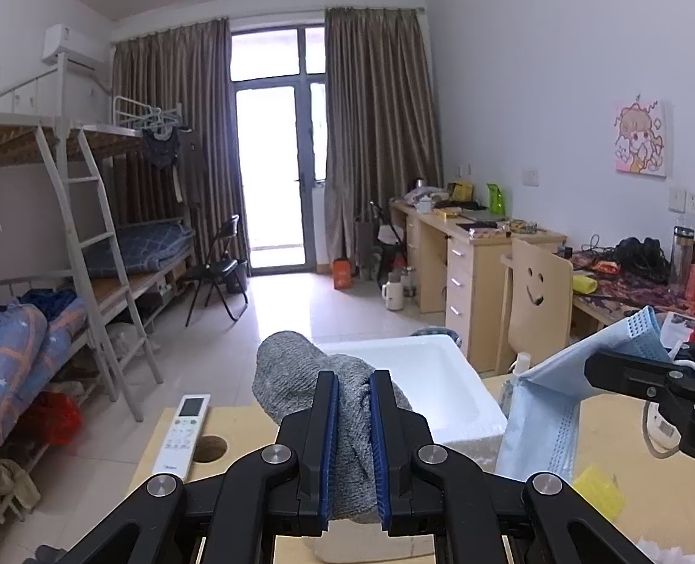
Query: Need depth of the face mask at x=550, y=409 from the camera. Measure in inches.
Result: 7.0 inches
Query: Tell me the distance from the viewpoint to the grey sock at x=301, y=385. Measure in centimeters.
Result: 12.5 centimeters
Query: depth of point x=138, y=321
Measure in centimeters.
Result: 181.3 centimeters
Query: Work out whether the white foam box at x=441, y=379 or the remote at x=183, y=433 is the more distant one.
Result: The remote
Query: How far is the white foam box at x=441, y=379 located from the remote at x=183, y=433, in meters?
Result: 0.353 meters
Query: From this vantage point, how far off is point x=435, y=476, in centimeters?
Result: 7.2 centimeters
